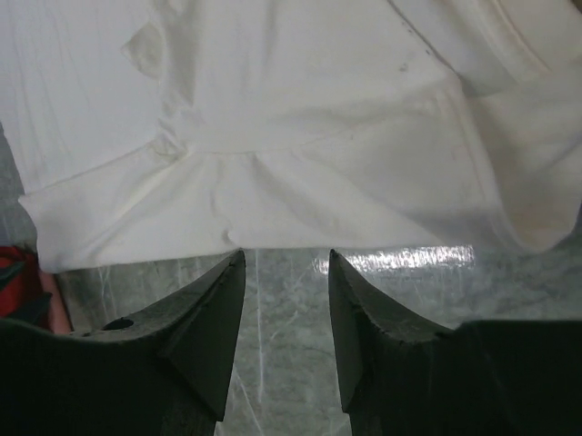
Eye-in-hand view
Query: left/right distance from the fingertips to the white cloth located at (x=316, y=127)
Result: Right by 1.5cm.
Query: How much more must the gripper move forward for its fingers to be level with the white cloth located at (x=316, y=127)?
Result: About 10.2cm.
